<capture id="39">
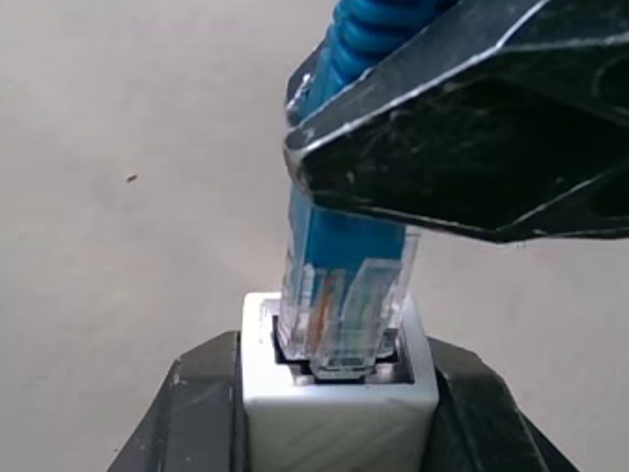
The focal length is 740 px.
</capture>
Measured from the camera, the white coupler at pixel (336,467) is 8 cm away.
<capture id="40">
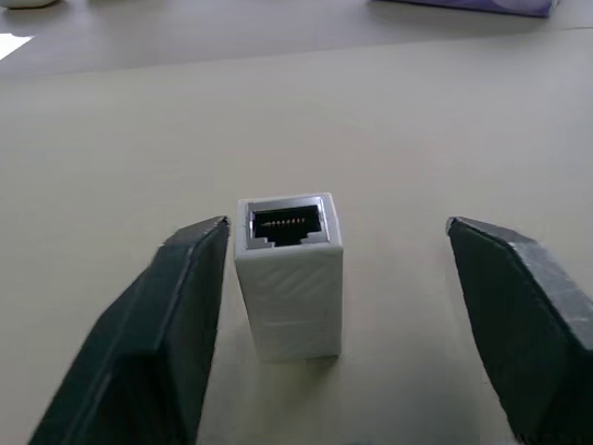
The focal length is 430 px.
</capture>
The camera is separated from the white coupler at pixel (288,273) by 9 cm.
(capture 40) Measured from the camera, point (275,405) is 10 cm away.
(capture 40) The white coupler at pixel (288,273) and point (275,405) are 3 cm apart.
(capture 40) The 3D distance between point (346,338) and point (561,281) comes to 5 cm.
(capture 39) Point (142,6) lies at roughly 14 cm from the camera.
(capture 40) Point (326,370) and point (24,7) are 39 cm apart.
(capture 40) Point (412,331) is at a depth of 10 cm.
